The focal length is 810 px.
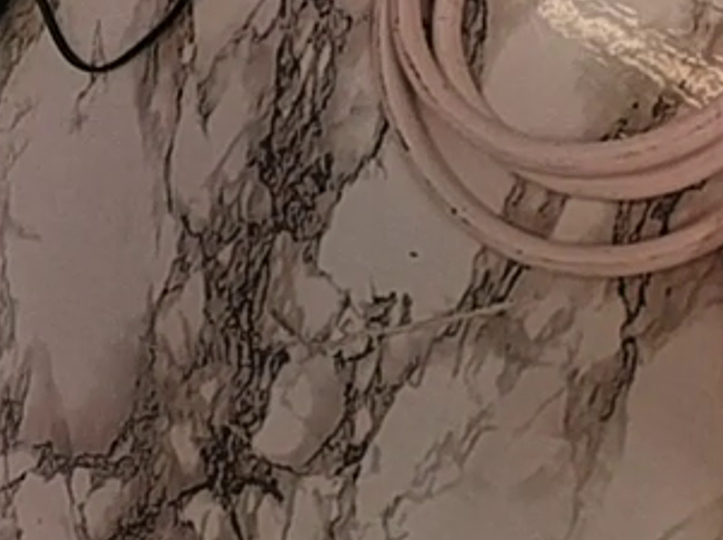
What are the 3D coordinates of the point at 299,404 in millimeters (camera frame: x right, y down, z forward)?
(-18, 37, 224)

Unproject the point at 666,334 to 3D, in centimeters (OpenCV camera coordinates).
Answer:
(6.7, 1.4, 17.0)

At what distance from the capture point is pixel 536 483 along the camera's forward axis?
0.624 ft

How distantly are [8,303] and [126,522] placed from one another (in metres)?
0.09

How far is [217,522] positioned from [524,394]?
11.4 cm

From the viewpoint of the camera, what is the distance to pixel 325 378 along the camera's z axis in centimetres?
21.8

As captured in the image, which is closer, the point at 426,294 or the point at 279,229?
the point at 426,294

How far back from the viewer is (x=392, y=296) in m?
0.20

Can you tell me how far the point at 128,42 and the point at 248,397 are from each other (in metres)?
0.12

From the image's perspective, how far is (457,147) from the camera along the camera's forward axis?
192 mm

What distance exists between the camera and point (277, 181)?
0.720 ft

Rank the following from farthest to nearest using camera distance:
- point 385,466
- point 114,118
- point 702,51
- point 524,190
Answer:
point 114,118
point 385,466
point 524,190
point 702,51

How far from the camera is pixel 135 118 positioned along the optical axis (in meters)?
0.24

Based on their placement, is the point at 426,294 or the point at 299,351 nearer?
the point at 426,294

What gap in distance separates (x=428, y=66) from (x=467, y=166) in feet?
0.09

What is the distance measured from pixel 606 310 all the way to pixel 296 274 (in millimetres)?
84

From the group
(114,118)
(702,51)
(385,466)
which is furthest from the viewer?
(114,118)

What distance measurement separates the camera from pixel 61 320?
274 mm

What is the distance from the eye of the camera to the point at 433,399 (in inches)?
7.97

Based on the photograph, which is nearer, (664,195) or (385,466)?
(664,195)

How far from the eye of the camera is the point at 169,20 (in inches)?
9.08

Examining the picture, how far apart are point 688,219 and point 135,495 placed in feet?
0.65

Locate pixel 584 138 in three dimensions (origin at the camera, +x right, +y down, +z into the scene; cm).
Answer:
(4.9, -3.0, 17.6)
